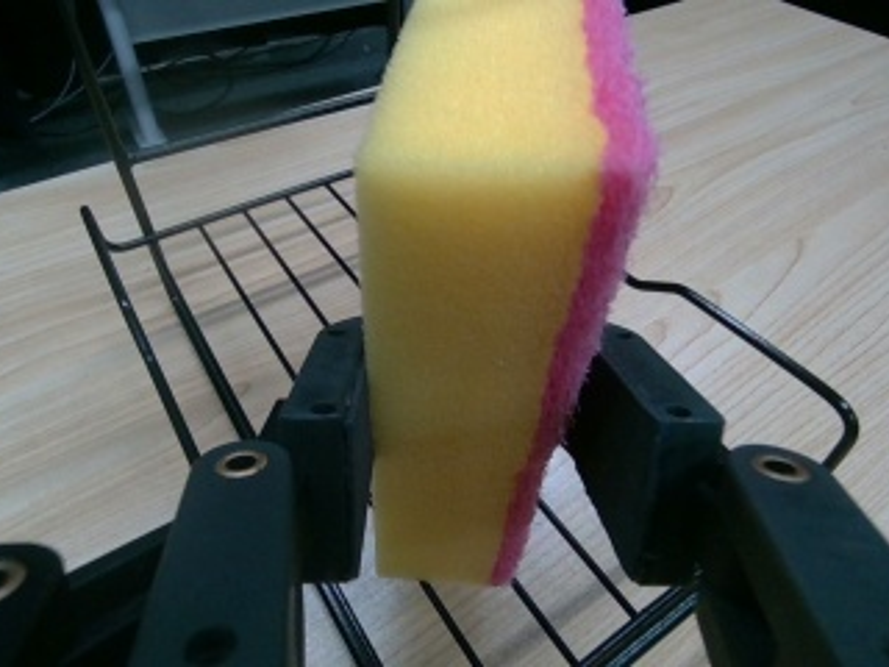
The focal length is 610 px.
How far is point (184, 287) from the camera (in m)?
0.251
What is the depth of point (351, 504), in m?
0.075
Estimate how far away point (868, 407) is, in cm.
21.7
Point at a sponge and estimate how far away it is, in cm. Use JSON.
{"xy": [507, 157], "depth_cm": 4.9}
